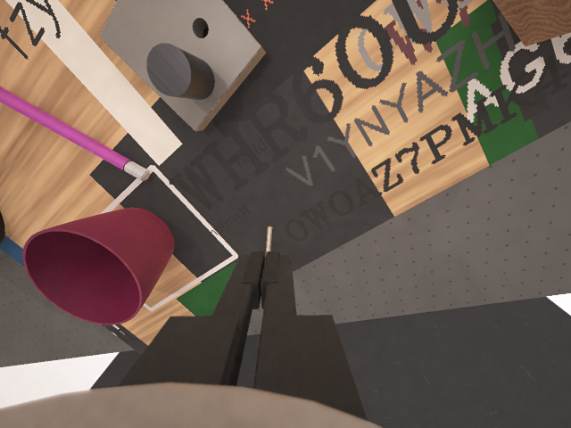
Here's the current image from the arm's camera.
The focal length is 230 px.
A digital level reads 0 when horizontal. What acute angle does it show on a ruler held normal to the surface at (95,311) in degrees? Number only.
7

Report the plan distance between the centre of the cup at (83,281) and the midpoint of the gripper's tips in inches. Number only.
4.1

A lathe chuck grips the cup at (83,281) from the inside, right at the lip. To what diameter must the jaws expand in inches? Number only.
2.6

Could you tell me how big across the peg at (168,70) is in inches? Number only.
0.7

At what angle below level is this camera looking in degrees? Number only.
65

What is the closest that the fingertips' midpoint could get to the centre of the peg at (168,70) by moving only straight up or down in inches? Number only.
4.1

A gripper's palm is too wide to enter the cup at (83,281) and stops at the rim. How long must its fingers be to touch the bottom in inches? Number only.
1.9

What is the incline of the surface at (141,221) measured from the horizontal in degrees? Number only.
79

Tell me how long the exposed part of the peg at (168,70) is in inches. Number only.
1.0

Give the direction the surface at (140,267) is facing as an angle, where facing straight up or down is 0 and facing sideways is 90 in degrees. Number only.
83

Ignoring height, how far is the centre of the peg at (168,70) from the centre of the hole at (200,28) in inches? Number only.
0.9

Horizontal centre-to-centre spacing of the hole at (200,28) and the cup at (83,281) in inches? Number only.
5.7

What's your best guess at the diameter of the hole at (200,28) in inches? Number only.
0.3

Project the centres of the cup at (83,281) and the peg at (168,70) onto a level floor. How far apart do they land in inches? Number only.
4.9

